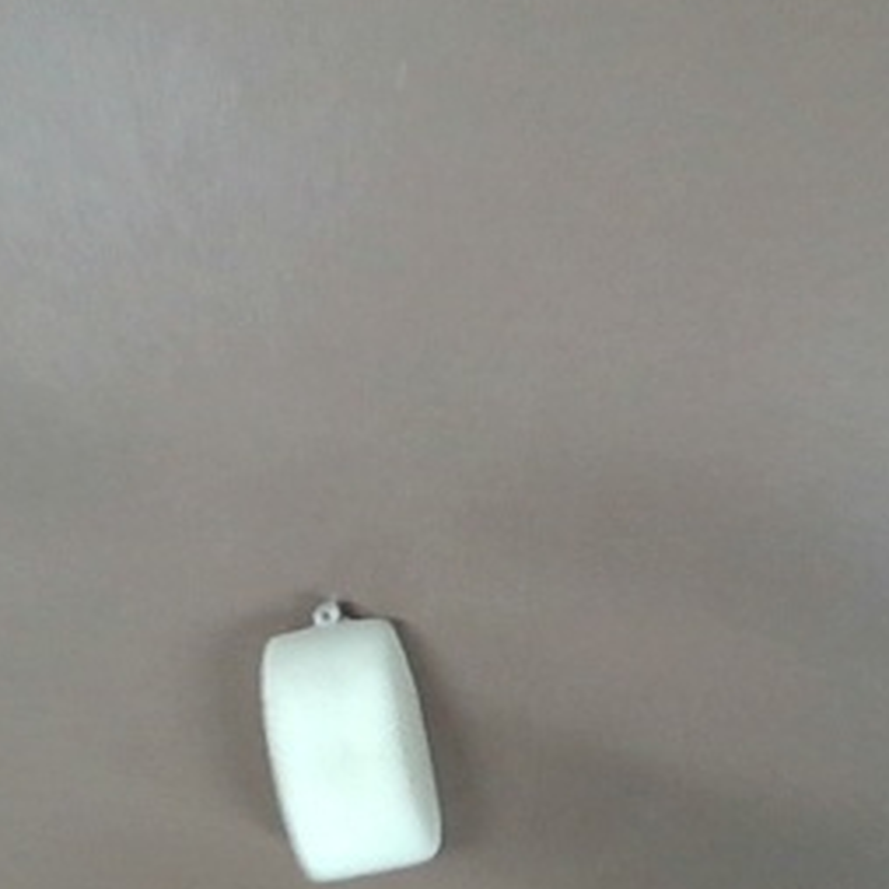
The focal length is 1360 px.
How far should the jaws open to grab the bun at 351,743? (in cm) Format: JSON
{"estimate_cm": 3.9}
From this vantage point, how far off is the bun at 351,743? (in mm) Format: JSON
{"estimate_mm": 335}
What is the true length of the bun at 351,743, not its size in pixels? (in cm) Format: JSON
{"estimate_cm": 7.0}
